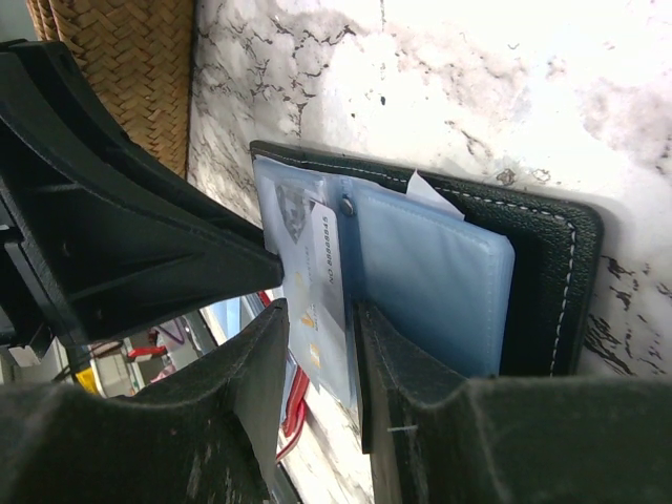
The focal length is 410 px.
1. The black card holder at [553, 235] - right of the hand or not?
yes
